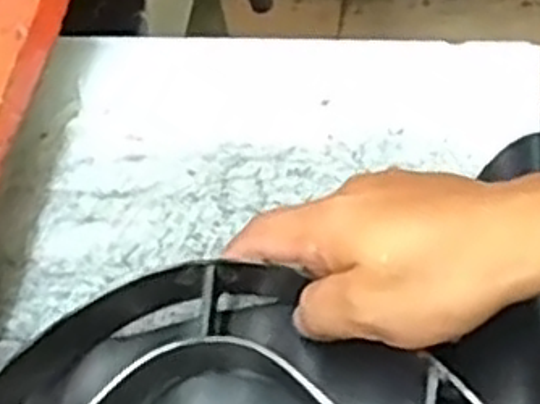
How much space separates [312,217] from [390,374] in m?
0.08

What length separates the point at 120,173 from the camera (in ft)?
1.70

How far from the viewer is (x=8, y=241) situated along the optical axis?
0.50 metres

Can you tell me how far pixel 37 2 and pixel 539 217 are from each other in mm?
269

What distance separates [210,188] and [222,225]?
2.5cm

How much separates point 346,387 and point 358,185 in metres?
0.09

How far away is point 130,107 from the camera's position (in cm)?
53.9

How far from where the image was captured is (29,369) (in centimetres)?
44.3

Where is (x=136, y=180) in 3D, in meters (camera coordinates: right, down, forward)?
(-0.067, -0.011, 0.513)

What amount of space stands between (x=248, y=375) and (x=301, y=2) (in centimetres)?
165.2

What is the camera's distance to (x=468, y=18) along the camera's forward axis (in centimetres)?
198.6

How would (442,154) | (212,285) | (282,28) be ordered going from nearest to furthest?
1. (212,285)
2. (442,154)
3. (282,28)

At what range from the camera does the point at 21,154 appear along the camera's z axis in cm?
52.6

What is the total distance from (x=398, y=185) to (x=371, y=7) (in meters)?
1.65

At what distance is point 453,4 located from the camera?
2.00 meters

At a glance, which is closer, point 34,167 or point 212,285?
point 212,285

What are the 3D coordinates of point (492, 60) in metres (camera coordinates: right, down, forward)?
(0.117, -0.075, 0.515)

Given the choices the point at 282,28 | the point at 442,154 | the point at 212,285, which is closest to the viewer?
the point at 212,285

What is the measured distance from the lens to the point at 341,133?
0.51 meters

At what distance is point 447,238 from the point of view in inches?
14.38

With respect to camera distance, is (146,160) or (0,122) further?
(146,160)

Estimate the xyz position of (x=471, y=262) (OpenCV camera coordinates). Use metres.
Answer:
(0.074, 0.022, 0.362)
